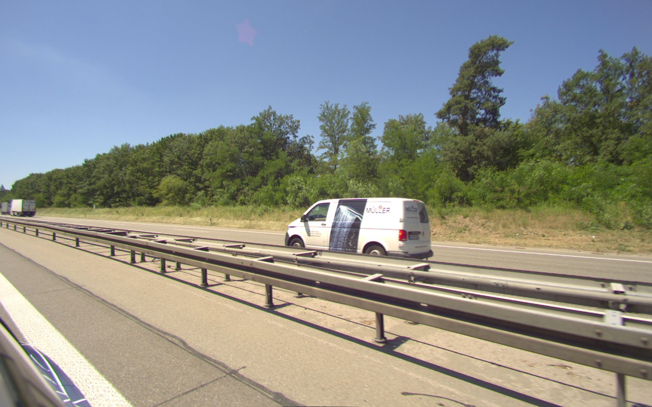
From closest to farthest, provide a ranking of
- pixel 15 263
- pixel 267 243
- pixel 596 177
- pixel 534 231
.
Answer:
pixel 534 231
pixel 15 263
pixel 267 243
pixel 596 177

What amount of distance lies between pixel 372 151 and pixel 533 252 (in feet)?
131

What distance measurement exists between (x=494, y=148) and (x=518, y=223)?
25.3m

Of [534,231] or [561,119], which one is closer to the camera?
[534,231]

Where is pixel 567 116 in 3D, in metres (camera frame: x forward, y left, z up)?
(33.30, -24.29, 8.20)

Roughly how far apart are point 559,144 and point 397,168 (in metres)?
14.9

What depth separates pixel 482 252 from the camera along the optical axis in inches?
287

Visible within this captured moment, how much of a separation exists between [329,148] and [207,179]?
3160 cm

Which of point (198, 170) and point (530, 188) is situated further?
point (198, 170)

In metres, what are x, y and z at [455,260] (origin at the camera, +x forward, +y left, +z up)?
(7.55, -3.00, -1.27)

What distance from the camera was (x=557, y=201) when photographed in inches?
924

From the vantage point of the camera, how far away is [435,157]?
1506 inches

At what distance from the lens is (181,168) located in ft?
261

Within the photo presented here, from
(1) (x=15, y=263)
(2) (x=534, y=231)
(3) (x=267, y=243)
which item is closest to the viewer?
(2) (x=534, y=231)

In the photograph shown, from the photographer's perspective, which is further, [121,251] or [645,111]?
[645,111]

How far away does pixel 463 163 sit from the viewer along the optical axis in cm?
3120

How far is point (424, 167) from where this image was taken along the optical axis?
3403 centimetres

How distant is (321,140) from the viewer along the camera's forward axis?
50919 mm

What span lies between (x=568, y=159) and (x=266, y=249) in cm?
3107

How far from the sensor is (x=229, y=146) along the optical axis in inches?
2404

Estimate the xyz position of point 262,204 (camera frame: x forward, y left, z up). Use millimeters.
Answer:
(46780, 8109, -234)

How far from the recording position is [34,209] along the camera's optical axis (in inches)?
3072

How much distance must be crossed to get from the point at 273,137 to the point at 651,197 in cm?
5365
